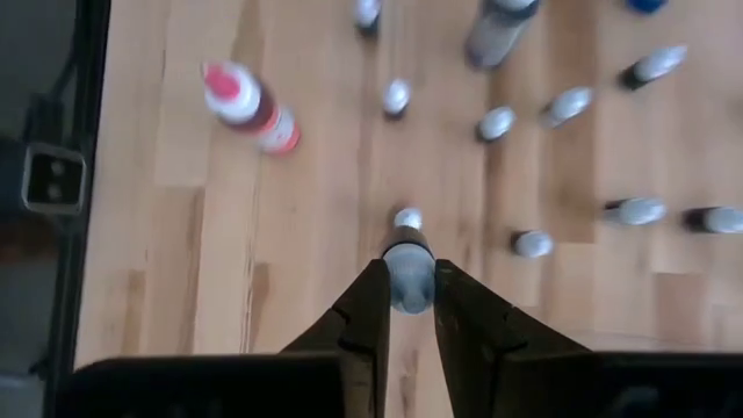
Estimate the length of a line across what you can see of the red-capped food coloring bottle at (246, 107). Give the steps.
True span ≈ 3.1 cm
Endpoints: (230, 126), (265, 87)
Apparent span = sqrt((265 - 230)^2 + (126 - 87)^2) = 52 px
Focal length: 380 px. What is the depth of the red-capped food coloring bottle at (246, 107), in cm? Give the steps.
Distance = focal length * true span / apparent span = 380 * 3.1 / 52 = 22.7 cm
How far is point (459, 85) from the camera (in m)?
0.30
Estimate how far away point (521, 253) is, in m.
0.26
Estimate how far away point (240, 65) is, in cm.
31.0
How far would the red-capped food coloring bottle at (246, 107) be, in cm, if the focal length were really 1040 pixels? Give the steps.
Distance = focal length * true span / apparent span = 1040 * 3.1 / 52 = 62.0 cm
